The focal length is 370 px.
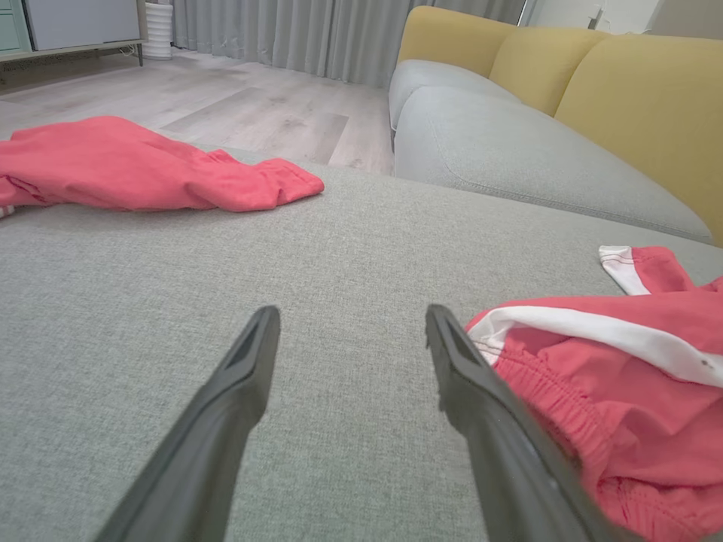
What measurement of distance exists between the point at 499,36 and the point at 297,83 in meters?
1.519

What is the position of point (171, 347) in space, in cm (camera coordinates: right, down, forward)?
(-10.1, 4.1, 19.0)

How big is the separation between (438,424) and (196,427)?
14.7 centimetres

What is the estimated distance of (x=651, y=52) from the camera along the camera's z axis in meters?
1.077

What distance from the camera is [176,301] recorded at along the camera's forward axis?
21.4 cm

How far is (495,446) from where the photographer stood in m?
0.068

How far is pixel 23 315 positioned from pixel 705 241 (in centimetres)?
97.3

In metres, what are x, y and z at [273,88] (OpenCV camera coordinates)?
(-0.628, -1.298, 2.630)

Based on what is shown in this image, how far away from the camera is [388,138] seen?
2.094 meters

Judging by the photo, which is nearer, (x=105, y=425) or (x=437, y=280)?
(x=105, y=425)

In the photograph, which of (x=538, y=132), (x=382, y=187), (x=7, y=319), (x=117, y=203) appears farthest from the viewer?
(x=538, y=132)

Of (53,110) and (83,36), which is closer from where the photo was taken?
(53,110)

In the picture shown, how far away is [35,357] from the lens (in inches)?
6.81

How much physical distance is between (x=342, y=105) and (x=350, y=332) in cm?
265.3

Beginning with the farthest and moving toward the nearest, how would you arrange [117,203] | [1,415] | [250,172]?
[250,172] > [117,203] > [1,415]

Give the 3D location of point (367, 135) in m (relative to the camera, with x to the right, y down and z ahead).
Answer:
(0.031, -0.745, 2.057)

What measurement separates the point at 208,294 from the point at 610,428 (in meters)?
0.217

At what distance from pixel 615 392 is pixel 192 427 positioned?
185 millimetres

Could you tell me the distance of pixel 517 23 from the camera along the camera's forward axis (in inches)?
126.81

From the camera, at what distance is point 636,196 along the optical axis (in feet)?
2.283

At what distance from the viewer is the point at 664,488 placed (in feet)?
0.524

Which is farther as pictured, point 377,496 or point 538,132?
point 538,132

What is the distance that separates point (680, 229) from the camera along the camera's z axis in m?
0.667
